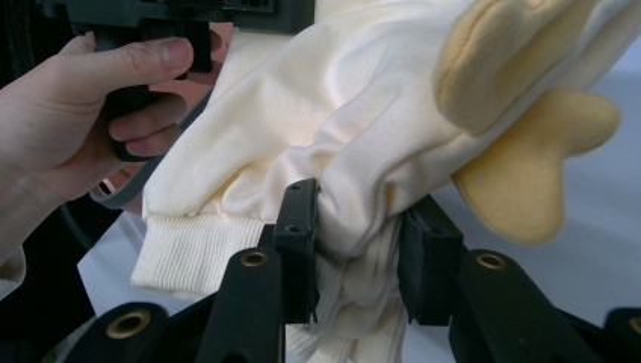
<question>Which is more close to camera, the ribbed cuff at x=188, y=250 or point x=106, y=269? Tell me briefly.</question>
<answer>The ribbed cuff at x=188, y=250 is in front.</answer>
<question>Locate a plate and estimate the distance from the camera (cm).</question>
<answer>The camera can't see the plate from here.</answer>
